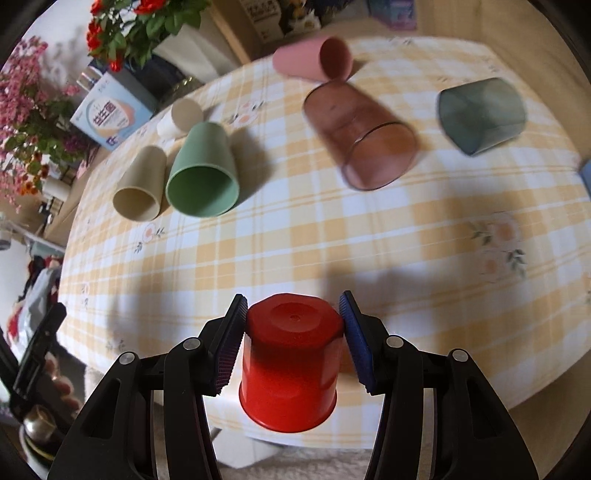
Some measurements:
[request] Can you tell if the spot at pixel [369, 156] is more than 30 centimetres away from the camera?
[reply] No
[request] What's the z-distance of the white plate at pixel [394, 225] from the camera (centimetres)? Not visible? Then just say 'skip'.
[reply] skip
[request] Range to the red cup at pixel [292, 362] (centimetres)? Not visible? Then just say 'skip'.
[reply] Roughly 8.3 centimetres
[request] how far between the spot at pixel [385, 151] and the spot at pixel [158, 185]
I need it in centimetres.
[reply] Roughly 27.0 centimetres
